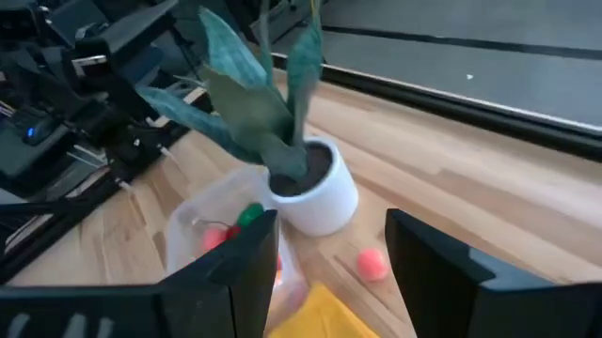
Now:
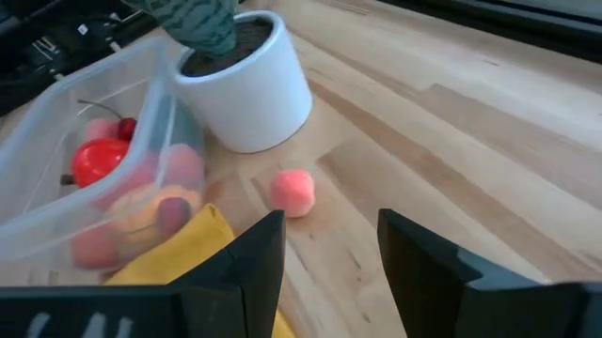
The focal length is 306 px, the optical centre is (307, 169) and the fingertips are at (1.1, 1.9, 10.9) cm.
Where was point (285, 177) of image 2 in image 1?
[366, 255]
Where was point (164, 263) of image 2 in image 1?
[299, 328]
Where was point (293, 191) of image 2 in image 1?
[374, 264]
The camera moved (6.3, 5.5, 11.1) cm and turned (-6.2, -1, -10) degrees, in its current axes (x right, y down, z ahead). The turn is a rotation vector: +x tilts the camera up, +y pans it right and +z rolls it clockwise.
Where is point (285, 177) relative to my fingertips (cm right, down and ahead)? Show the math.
Match in image 1: (366, 255)
Lens distortion: small
Without the rotation = (366, 255) rotated by (6.2, 1, 10) degrees = (357, 230)
Parallax in x = 357 - 285 = 72 px
Pixels from centre = 357 - 307 = 50 px
Depth = (focal length × move right - pixels from centre × move ahead) / parallax = (306 × 6.3 - 50 × 11.1) / 72 = (1927.8 - 555) / 72 = 1372.8 / 72 = 19.1 cm
Right of the camera = (x - centre x) × depth / focal length = (285 - 307) × 19.1 / 306 = -1.4 cm
Down from the camera = (y - centre y) × depth / focal length = (177 - 169) × 19.1 / 306 = 0.5 cm
Offset = (right, down, depth) - fingertips = (-1.4, 0.5, 19.1) - (1.1, 1.9, 10.9) = (-2.5, -1.4, 8.2) cm
Between the fingers? no
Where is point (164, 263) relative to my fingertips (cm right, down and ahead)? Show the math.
Match in image 1: (299, 328)
Lens distortion: small
Without the rotation = (299, 328) rotated by (6.2, 1, 10) degrees = (281, 285)
Parallax in x = 281 - 164 = 117 px
Pixels from centre = 281 - 307 = -26 px
Depth = (focal length × move right - pixels from centre × move ahead) / parallax = (306 × 6.3 - (-26) × 11.1) / 117 = (1927.8 - (-288.6)) / 117 = 2216.4 / 117 = 18.9 cm
Right of the camera = (x - centre x) × depth / focal length = (164 - 307) × 18.9 / 306 = -8.8 cm
Down from the camera = (y - centre y) × depth / focal length = (263 - 169) × 18.9 / 306 = 5.8 cm
Offset = (right, down, depth) - fingertips = (-8.8, 5.8, 18.9) - (1.1, 1.9, 10.9) = (-9.9, 3.9, 8.0) cm
Between the fingers? no
